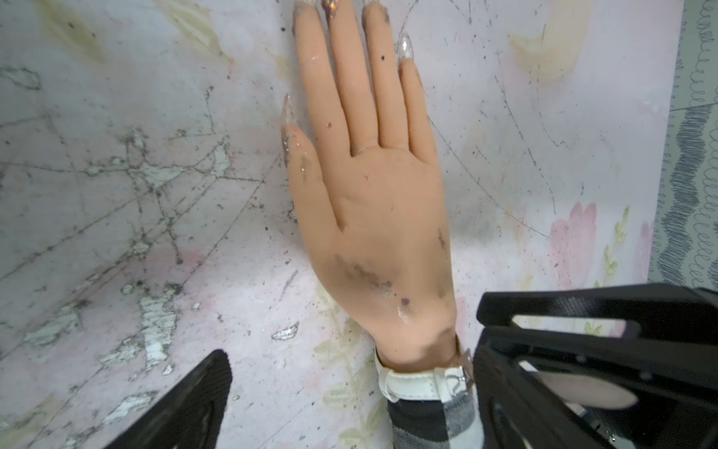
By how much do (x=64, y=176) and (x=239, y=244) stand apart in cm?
6.7

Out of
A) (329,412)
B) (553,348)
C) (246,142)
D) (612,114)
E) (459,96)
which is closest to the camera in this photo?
(553,348)

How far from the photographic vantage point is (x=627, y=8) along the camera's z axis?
30.2cm

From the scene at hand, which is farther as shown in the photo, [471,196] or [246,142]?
[471,196]

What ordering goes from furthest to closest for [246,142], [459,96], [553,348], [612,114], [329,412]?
[612,114]
[459,96]
[329,412]
[246,142]
[553,348]

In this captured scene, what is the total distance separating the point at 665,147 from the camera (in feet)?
1.482

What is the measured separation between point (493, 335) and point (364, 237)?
0.216ft

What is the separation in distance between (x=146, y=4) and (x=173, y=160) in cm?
5.8

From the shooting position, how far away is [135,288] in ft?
0.367

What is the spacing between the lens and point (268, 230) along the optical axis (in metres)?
0.136

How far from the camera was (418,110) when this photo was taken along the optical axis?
0.144 meters

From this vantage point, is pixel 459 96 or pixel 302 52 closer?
pixel 302 52

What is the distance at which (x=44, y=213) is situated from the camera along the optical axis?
0.312 feet

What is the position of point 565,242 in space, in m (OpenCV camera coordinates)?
(0.221, 0.018, 0.293)

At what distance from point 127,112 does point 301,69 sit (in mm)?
74

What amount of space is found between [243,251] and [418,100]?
0.389ft

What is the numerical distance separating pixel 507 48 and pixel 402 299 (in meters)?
0.207

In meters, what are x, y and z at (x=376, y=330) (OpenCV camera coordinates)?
(0.009, 0.050, 0.136)

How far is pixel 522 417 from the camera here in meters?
0.073

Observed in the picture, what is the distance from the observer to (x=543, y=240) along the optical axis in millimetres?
271

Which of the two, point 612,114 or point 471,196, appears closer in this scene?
point 471,196

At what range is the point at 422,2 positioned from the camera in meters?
0.165

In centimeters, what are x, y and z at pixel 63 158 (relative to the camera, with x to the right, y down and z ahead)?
(-11.1, -2.3, 9.5)
